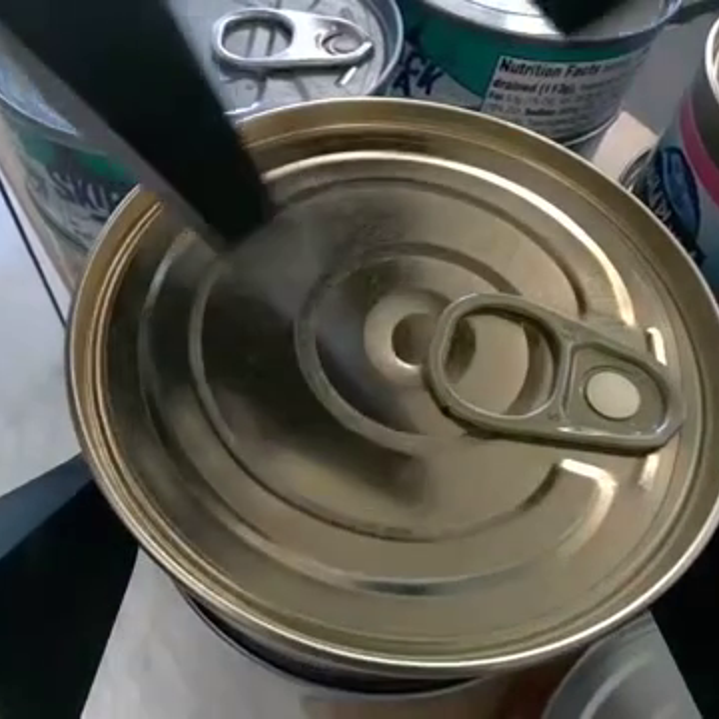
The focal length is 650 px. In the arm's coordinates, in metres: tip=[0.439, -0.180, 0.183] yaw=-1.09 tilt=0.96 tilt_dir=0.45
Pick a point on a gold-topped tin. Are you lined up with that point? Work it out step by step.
Gold-topped tin: pixel (402, 380)
Spot straight below the gripper: (393, 471)
Error right in the picture ~ -0.004 m
Error up in the picture ~ -0.003 m
Picture right, in the arm's axes = (cos(yaw), sin(yaw)) = (cos(-1.09), sin(-1.09)) = (0.462, -0.887)
Picture up, in the arm's axes = (-sin(yaw), cos(yaw)) = (0.887, 0.462)
Move = error right * picture right + error up * picture up = -0.004 * (0.462, -0.887) + (-0.003) * (0.887, 0.462) = (-0.005, 0.002) m
Goal = tip + move = (0.439, -0.180) + (-0.005, 0.002) = (0.434, -0.178) m
Length of the move = sqrt((-0.005)**2 + 0.002**2) = 0.005 m
Lined up (within 0.02 m)? 0.005 < 0.02, so yes
